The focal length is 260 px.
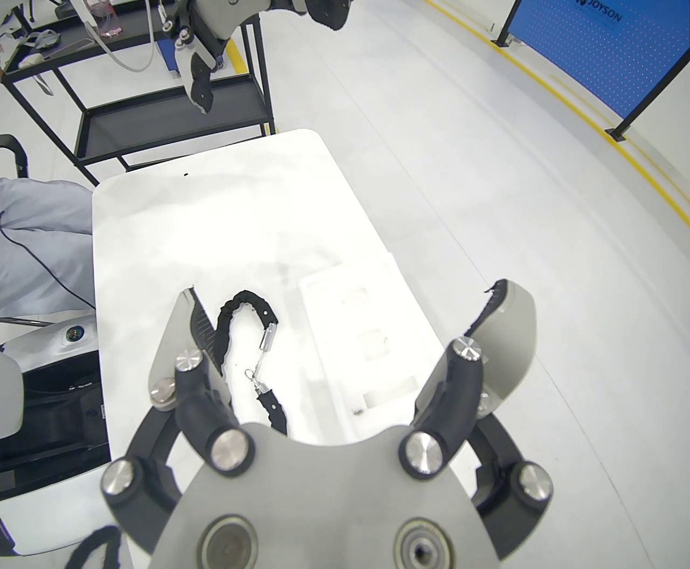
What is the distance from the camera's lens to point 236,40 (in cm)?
189.8

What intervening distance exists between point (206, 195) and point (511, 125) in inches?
81.37

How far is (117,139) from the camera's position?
3.050ft

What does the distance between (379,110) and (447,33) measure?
1519mm

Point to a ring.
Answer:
(250, 372)

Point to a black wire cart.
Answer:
[162,112]

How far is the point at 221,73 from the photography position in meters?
1.717

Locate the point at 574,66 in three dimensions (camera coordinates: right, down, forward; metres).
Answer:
(1.918, -1.690, 1.828)

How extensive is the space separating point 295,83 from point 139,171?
1.529m

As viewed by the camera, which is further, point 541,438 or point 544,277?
point 544,277

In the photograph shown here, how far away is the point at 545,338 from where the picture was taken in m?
1.099

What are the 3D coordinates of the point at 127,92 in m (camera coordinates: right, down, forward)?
(-1.462, -1.270, 1.660)

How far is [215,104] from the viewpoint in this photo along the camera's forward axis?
3.384 feet

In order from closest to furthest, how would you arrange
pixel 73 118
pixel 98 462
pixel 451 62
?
pixel 98 462 < pixel 73 118 < pixel 451 62

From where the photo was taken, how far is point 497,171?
1.496 metres

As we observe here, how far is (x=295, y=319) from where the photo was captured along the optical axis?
496 millimetres

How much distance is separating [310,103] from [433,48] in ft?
4.531

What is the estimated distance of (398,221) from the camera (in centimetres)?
129.3

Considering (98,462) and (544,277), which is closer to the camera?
(98,462)
